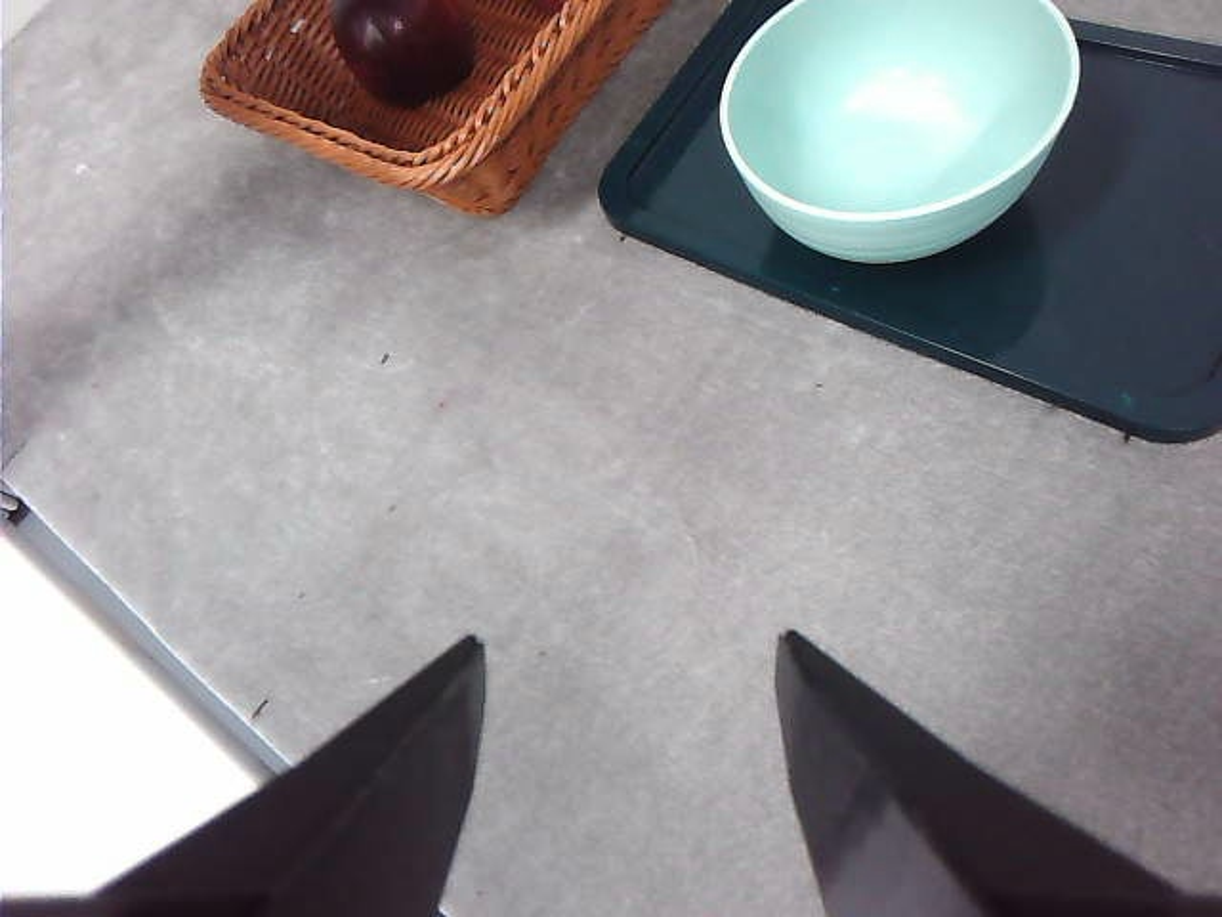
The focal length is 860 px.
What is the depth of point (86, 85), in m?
0.574
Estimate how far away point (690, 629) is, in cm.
30.0
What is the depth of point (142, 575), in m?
0.383
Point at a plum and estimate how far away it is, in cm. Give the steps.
Position in the image: (405, 41)
Edge pixels: (340, 54), (474, 54)
Size in the image = 474 - 340 = 134 px
Real size ≈ 6.5 cm
Distance = focal length × real size / size in the image = 860 × 6.5 / 134 = 41.7 cm
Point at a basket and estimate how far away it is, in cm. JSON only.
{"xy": [459, 144], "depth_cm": 34.8}
